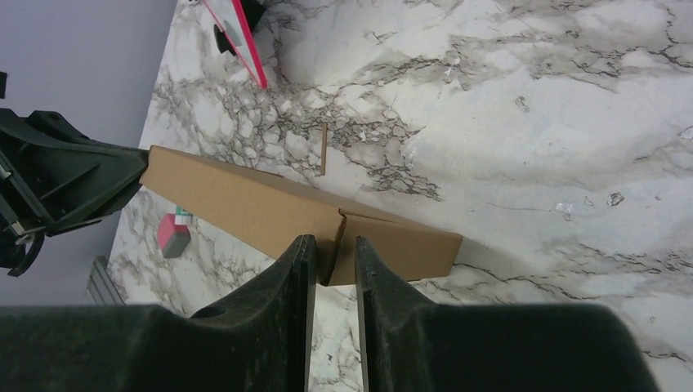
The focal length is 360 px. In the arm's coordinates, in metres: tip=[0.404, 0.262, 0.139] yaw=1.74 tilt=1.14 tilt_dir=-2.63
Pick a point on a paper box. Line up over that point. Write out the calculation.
Paper box: pixel (266, 208)
Where the gripper would land: (336, 243)
Error right in the picture ≈ -0.044 m
Error up in the picture ≈ 0.018 m
Picture right, in the arm's axes = (cos(yaw), sin(yaw)) = (cos(1.74), sin(1.74)) = (-0.168, 0.986)
Picture up, in the arm's axes = (-sin(yaw), cos(yaw)) = (-0.986, -0.168)
Move = error right · picture right + error up · picture up = -0.044 · (-0.168, 0.986) + 0.018 · (-0.986, -0.168) = (-0.010, -0.046) m
Goal = tip + move = (0.404, 0.262) + (-0.010, -0.046) = (0.394, 0.216) m
Length of the move = √((-0.010)² + (-0.046)²) = 0.047 m
Lined up before the move (within 0.02 m)? 0.047 ≥ 0.02, so no
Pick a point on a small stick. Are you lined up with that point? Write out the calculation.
Small stick: pixel (324, 158)
Where the gripper would land: (336, 243)
Error right in the picture ≈ -0.120 m
Error up in the picture ≈ 0.084 m
Picture right, in the arm's axes = (cos(yaw), sin(yaw)) = (cos(1.74), sin(1.74)) = (-0.168, 0.986)
Picture up, in the arm's axes = (-sin(yaw), cos(yaw)) = (-0.986, -0.168)
Move = error right · picture right + error up · picture up = -0.120 · (-0.168, 0.986) + 0.084 · (-0.986, -0.168) = (-0.063, -0.132) m
Goal = tip + move = (0.404, 0.262) + (-0.063, -0.132) = (0.341, 0.130) m
Length of the move = √((-0.063)² + (-0.132)²) = 0.146 m
Lined up (within 0.02 m)? 0.146 ≥ 0.02, so no
